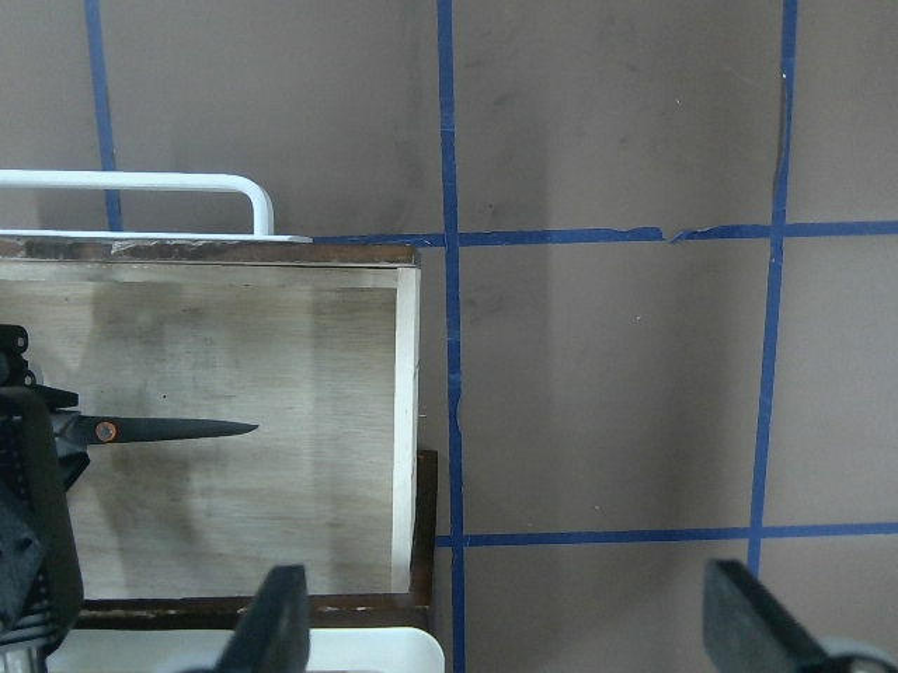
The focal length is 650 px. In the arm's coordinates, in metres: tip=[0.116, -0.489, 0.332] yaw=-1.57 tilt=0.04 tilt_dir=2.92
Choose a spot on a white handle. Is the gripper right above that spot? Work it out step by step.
White handle: pixel (10, 178)
Going straight down, the gripper lands at: (473, 354)
Offset right in the picture ≈ -0.229 m
Offset up in the picture ≈ 0.116 m
Picture right, in the arm's axes = (cos(yaw), sin(yaw)) = (cos(-1.57), sin(-1.57)) = (0.001, -1.000)
Picture up, in the arm's axes = (-sin(yaw), cos(yaw)) = (1.000, 0.001)
Move = offset right × picture right + offset up × picture up = -0.229 × (0.001, -1.000) + 0.116 × (1.000, 0.001) = (0.116, 0.229) m
New position = tip + move = (0.116, -0.489) + (0.116, 0.229) = (0.232, -0.260) m
Distance to move = √(0.116² + 0.229²) = 0.257 m
Lined up (within 0.02 m)? 0.257 ≥ 0.02, so no
